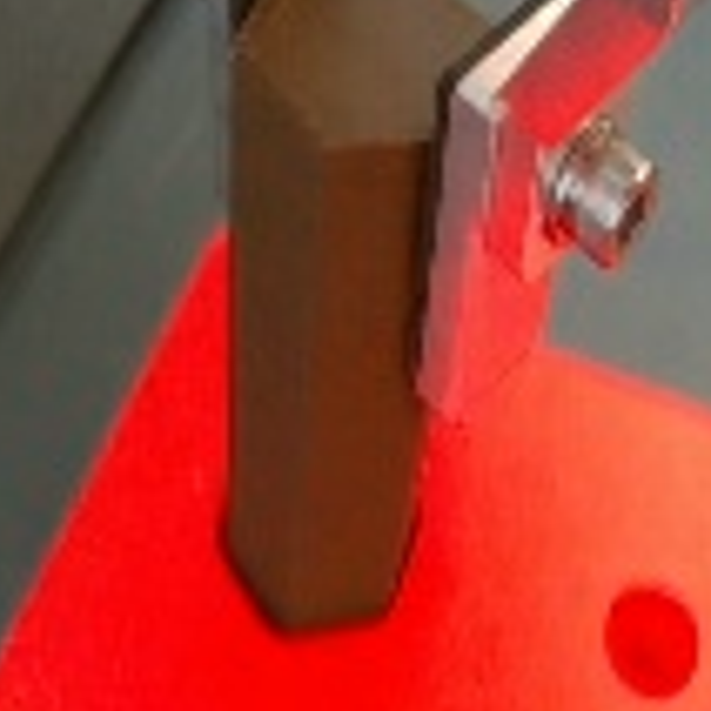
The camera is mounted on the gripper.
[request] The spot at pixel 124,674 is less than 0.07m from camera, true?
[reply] No
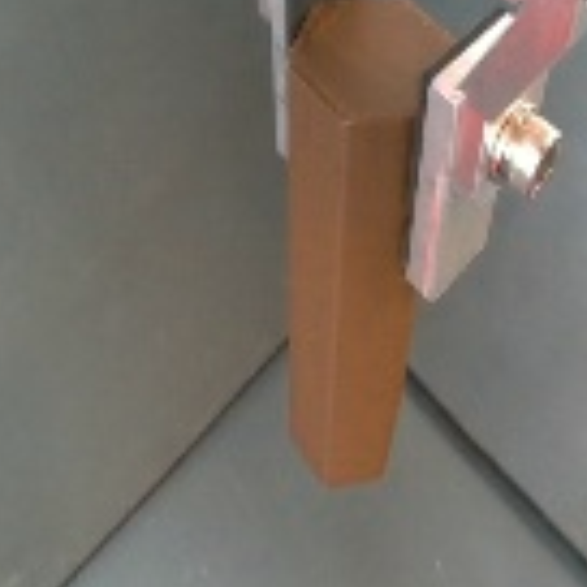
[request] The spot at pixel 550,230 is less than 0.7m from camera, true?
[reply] Yes
